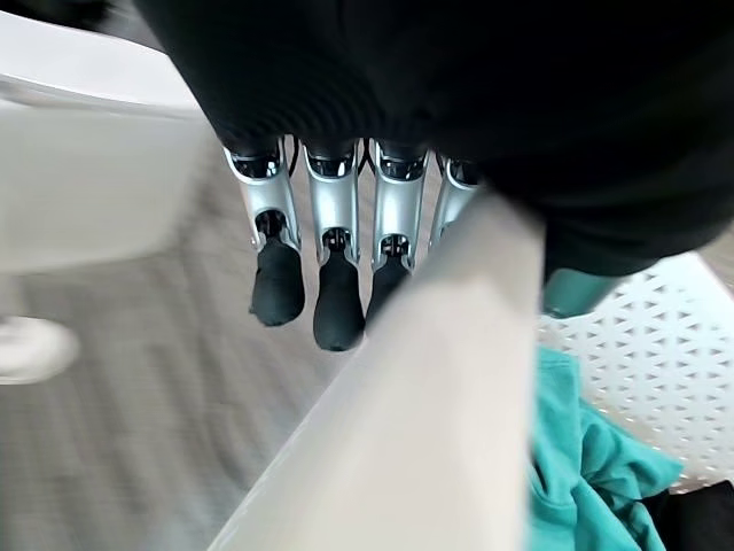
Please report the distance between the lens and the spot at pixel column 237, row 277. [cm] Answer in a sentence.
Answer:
From where the picture was taken, the spot at pixel column 237, row 277 is about 84.3 centimetres away.
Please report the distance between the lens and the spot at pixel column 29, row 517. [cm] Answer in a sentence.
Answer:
From where the picture was taken, the spot at pixel column 29, row 517 is about 45.1 centimetres away.
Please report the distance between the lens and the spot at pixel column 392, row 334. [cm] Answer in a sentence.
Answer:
From where the picture was taken, the spot at pixel column 392, row 334 is about 6.0 centimetres away.
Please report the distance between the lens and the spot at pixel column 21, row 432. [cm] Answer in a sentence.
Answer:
From where the picture was taken, the spot at pixel column 21, row 432 is about 50.2 centimetres away.
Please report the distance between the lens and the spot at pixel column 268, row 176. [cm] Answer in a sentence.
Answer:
From where the picture was taken, the spot at pixel column 268, row 176 is about 10.2 centimetres away.
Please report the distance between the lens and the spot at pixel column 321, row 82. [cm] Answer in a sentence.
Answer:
From where the picture was taken, the spot at pixel column 321, row 82 is about 6.8 centimetres away.
